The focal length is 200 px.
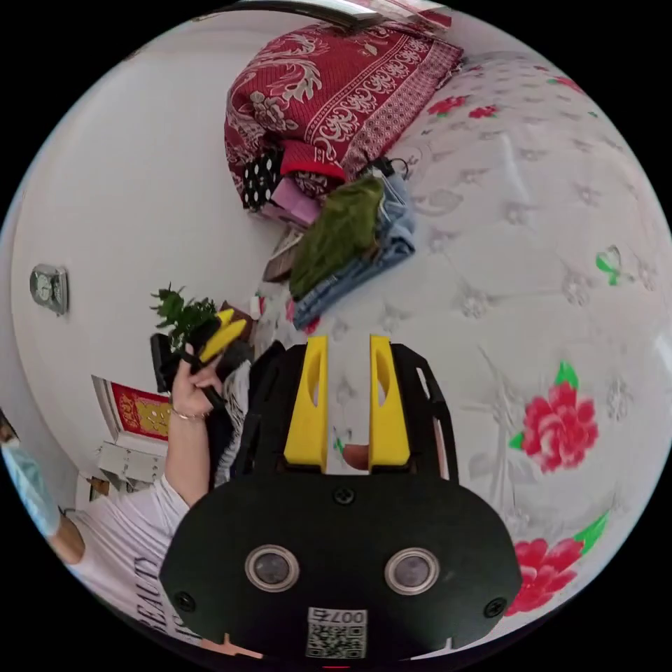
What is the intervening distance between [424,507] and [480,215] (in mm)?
419

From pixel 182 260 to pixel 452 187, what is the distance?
153.7 cm

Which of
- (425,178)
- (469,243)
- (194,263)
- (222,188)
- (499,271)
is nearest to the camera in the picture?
(499,271)

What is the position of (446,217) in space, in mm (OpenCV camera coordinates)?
(225, -251, 311)

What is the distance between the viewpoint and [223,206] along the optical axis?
1.01m

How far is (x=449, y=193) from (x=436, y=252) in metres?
0.16

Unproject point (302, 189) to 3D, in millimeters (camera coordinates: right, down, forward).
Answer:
(-125, -598, 630)

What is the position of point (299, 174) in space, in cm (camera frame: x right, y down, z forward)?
(-12.7, -61.4, 56.2)

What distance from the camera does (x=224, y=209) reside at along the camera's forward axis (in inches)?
40.10

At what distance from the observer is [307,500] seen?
43 mm

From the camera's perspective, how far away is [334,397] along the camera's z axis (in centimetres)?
44.3

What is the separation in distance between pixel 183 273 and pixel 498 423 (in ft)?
5.50

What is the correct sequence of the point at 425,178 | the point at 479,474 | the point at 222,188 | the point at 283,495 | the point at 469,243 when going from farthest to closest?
the point at 222,188 > the point at 425,178 > the point at 469,243 > the point at 479,474 > the point at 283,495

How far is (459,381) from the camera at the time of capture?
24.0 cm

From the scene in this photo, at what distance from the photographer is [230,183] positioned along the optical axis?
0.93 meters

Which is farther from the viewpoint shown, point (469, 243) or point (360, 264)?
point (360, 264)

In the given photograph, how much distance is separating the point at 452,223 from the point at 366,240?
17.7 centimetres

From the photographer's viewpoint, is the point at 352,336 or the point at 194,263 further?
the point at 194,263

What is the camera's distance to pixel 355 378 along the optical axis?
1.336ft

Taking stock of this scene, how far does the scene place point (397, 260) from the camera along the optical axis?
386mm

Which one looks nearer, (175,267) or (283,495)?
(283,495)

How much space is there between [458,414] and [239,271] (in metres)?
1.50

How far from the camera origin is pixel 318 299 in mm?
539
